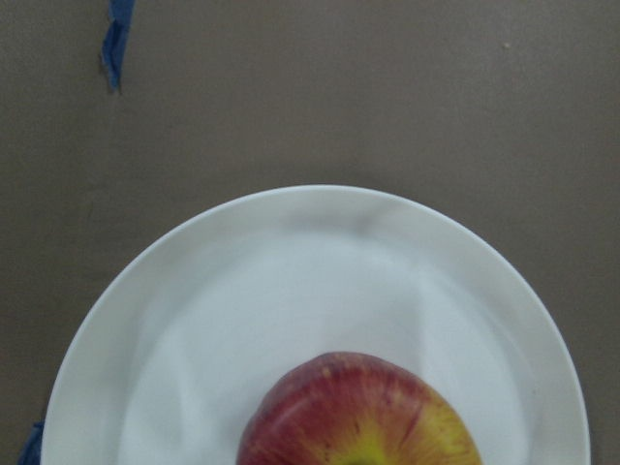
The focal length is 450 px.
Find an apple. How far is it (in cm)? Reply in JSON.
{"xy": [357, 418], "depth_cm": 13.3}
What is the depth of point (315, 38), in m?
0.189
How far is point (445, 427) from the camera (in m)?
0.138
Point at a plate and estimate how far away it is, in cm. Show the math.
Position in the image: (292, 281)
Edge pixels: (81, 325), (554, 325)
Size in pixels = 554 - 81 = 473 px
True size ≈ 16.7 cm
Depth = focal length × true size / size in pixels = 450 × 16.7 / 473 = 15.9 cm
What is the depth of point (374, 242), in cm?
17.3
